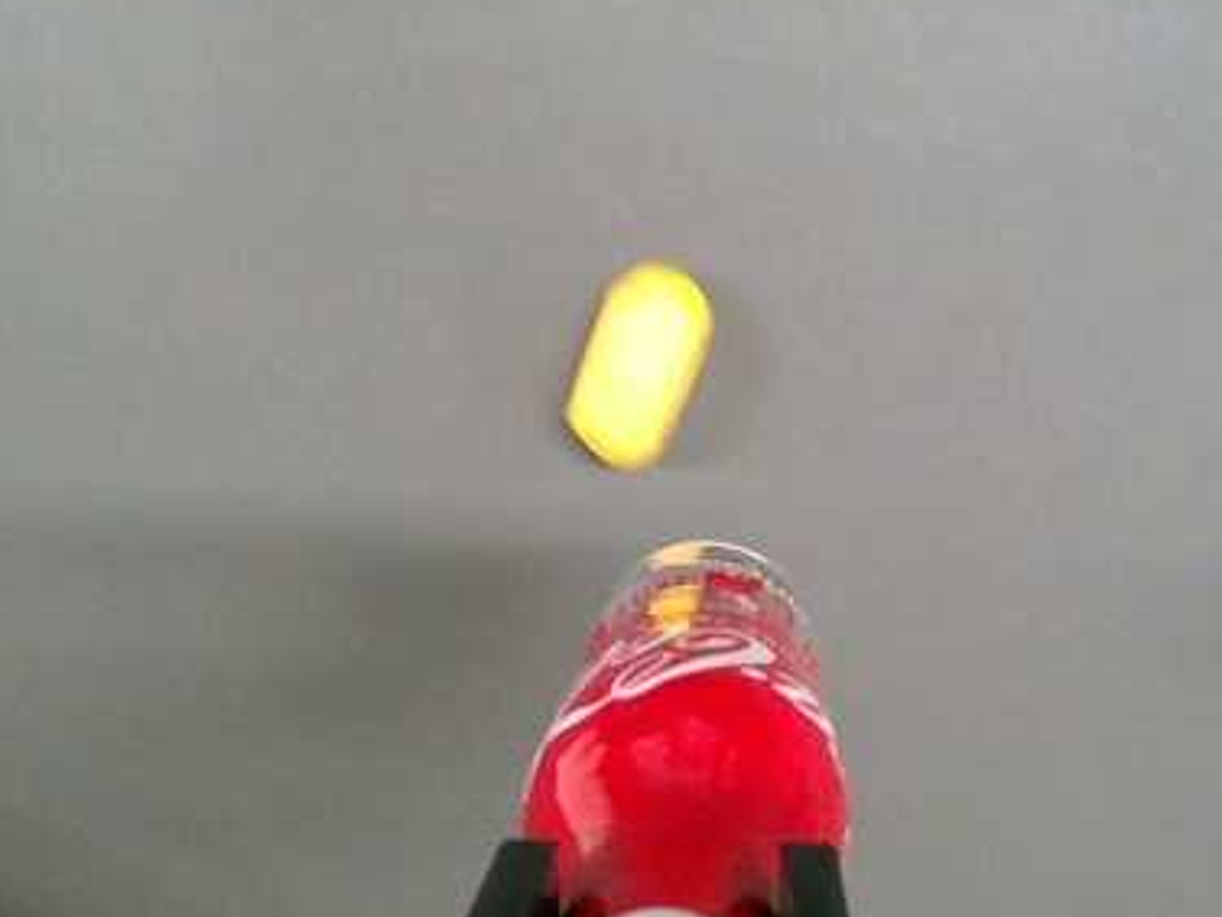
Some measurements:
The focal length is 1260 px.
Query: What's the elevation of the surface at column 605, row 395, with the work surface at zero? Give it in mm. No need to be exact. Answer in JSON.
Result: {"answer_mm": 42}
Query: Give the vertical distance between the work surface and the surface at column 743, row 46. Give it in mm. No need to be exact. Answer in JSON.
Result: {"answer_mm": 0}
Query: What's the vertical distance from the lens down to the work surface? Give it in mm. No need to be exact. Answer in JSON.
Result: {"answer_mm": 538}
